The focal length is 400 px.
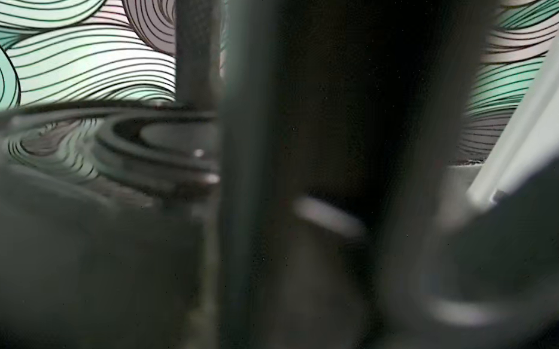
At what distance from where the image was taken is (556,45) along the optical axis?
314 millimetres

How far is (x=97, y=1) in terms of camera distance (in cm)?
49.7

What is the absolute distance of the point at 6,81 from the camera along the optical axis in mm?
518

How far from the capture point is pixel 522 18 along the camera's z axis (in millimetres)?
623

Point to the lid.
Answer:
(73, 271)

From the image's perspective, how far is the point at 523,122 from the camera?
0.326 m

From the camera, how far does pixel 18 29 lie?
488mm

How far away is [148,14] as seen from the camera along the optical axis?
52.1cm

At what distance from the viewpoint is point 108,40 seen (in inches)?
20.65

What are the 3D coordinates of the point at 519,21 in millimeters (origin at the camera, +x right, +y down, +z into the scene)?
(275, -165, 625)
